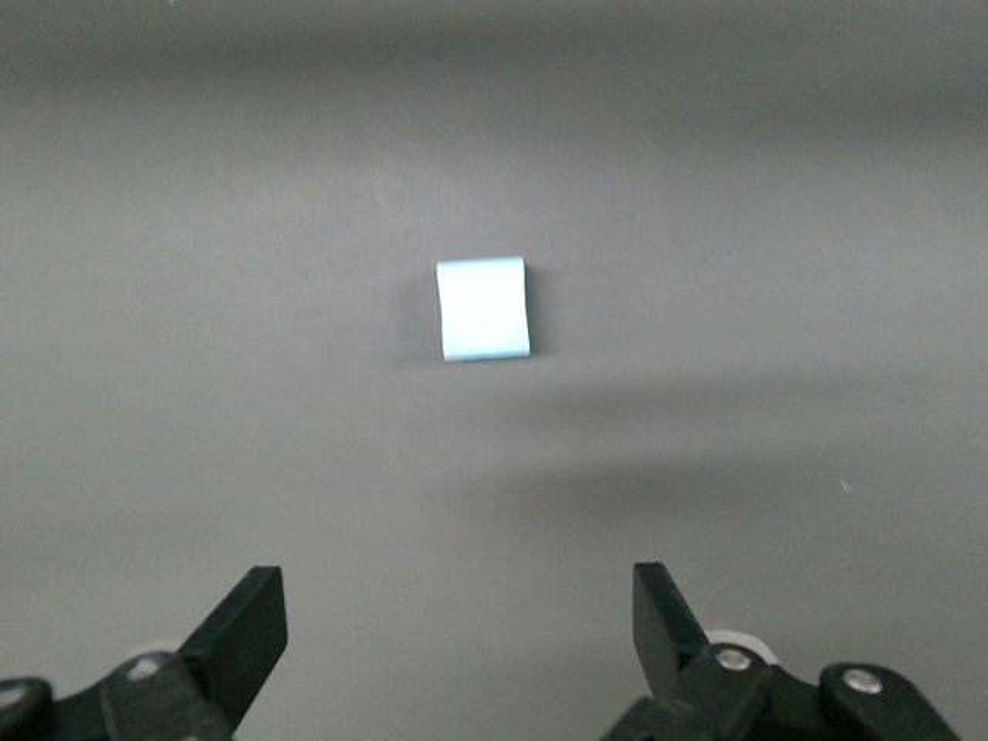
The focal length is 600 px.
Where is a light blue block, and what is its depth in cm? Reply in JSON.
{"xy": [482, 292], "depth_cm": 39.5}
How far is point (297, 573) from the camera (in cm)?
48.3
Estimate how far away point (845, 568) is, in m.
0.475
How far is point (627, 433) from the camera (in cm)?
46.3
